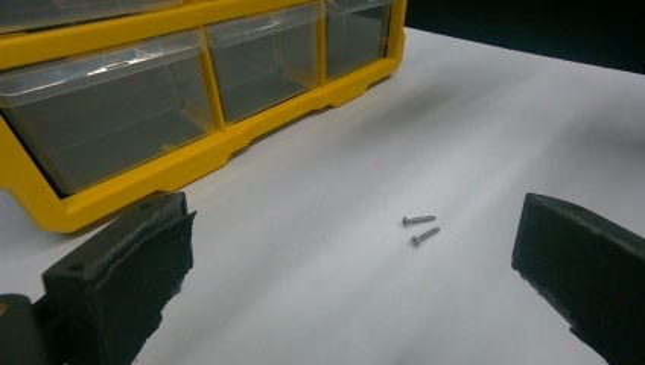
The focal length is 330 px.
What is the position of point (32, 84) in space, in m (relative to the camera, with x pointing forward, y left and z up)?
(0.165, 0.146, 0.050)

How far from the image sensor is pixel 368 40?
1.222 ft

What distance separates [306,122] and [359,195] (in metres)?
0.119

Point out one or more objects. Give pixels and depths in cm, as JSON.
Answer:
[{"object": "screws", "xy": [425, 234], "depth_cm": 21.4}]

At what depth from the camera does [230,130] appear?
27.7 cm

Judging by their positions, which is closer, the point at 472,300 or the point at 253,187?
the point at 472,300

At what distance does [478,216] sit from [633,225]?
10.2 centimetres

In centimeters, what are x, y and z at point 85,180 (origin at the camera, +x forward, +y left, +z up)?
(21.6, 15.6, 0.2)

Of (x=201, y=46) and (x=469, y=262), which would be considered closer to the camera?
(x=469, y=262)

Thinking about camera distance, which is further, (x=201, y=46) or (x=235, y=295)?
(x=201, y=46)

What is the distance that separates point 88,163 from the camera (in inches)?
8.43

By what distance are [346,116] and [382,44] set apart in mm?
122

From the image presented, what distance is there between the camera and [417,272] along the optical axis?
0.195 meters

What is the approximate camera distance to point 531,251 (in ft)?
0.230

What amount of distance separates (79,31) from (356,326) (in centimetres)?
21.3

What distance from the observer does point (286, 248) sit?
211 millimetres

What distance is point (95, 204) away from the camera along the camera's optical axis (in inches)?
8.43

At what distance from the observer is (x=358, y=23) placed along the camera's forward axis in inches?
13.51
